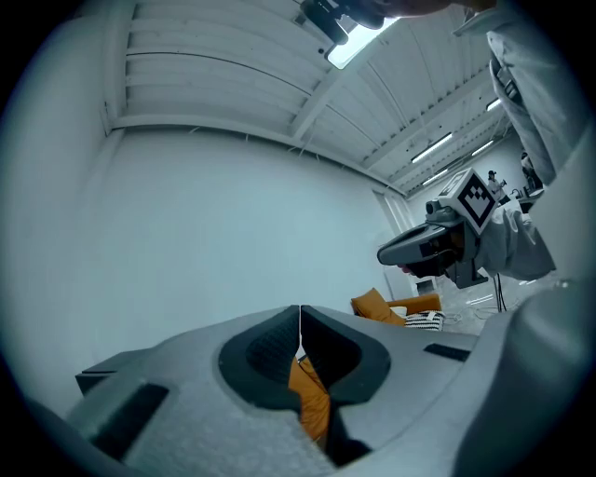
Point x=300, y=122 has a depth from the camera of 1.38 meters.
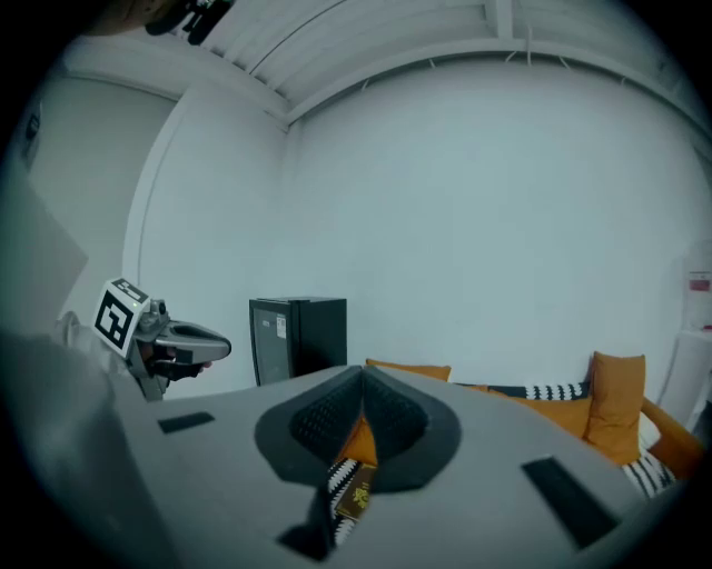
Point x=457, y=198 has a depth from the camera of 0.69 meters.
